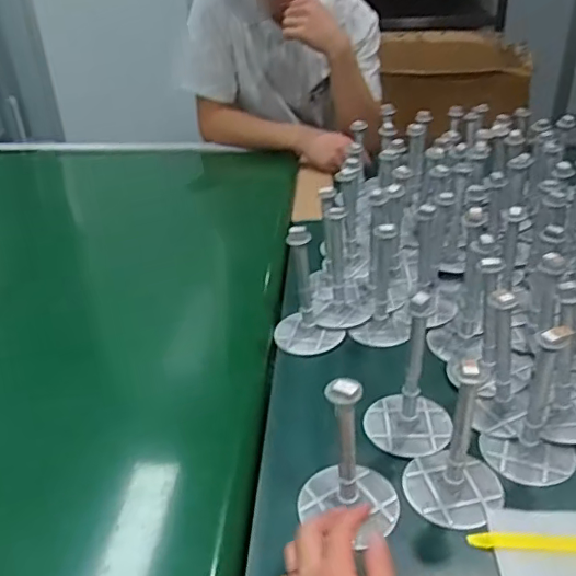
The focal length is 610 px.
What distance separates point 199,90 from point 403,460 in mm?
1073

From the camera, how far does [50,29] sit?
2455 mm

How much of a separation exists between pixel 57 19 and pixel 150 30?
373mm

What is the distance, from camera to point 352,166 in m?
0.92

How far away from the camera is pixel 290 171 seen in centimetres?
139.1

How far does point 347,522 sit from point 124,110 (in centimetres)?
246.1

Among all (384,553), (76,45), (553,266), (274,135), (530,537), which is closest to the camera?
(384,553)

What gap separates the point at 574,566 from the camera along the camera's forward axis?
50.9 centimetres

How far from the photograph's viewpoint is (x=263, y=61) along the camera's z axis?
4.515 feet

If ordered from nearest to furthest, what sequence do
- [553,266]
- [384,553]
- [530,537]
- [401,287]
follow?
[384,553], [530,537], [553,266], [401,287]

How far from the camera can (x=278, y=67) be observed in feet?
4.55

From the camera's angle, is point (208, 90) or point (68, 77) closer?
point (208, 90)

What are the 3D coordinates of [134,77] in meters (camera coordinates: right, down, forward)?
(-0.645, -0.884, 2.561)

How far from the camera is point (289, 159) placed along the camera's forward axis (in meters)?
1.38

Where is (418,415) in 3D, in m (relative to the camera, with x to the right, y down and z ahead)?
(0.145, 0.141, 0.676)

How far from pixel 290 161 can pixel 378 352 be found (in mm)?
697

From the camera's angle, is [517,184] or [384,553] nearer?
[384,553]

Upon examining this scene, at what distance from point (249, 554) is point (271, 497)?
0.228 ft

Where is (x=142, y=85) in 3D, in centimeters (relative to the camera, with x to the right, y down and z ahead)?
(-61.2, -85.3, 257.8)

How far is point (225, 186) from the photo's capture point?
1540 mm

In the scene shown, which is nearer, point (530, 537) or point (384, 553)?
point (384, 553)

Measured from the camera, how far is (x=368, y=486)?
0.59m

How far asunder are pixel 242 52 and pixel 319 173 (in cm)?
32.8
